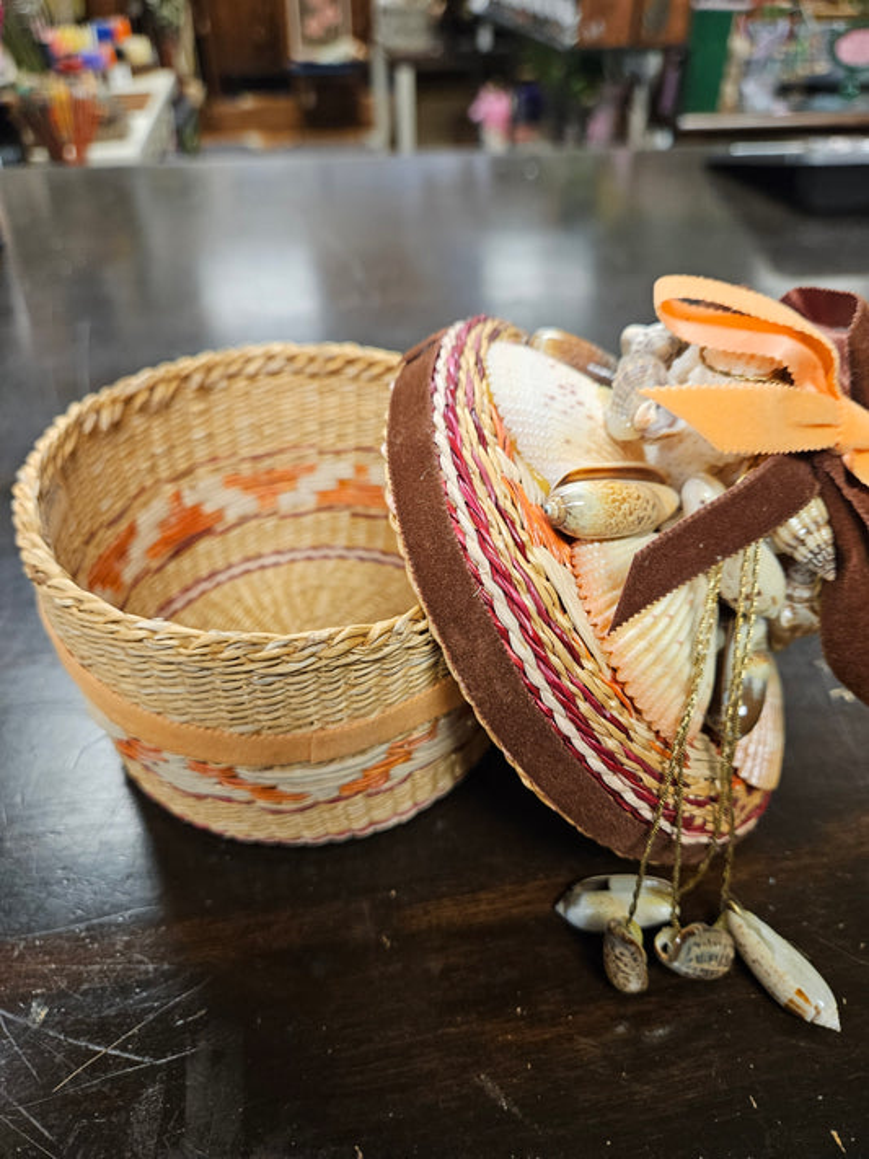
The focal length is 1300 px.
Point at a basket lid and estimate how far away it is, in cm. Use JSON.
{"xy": [524, 607], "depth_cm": 32.8}
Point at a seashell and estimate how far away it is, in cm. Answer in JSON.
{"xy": [646, 634], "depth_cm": 34.5}
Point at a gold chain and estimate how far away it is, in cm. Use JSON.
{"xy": [680, 749], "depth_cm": 34.9}
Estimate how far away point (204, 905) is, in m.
0.383
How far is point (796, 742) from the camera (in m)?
0.433
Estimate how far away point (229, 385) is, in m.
0.501
